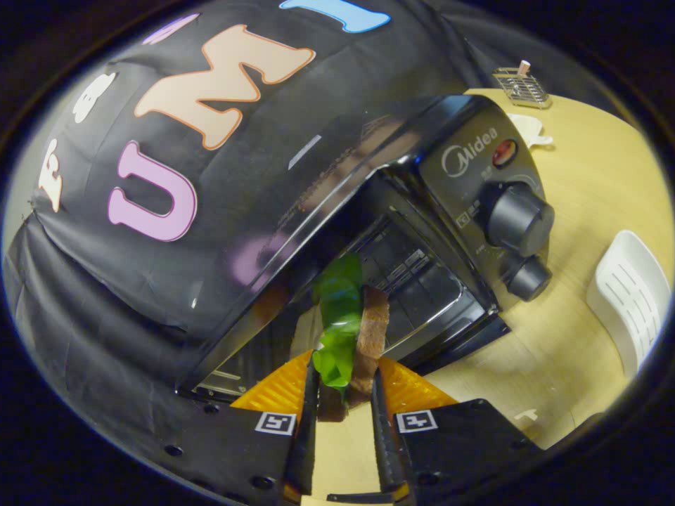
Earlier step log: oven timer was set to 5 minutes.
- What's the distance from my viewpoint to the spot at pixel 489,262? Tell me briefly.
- Estimated at 109 millimetres.
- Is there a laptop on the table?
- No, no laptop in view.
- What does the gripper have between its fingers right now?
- Something green and leafy against a brown bread-like slice
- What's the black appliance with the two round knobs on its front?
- It's a Midea toaster oven.
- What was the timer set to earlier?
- It was set to 5 minutes.
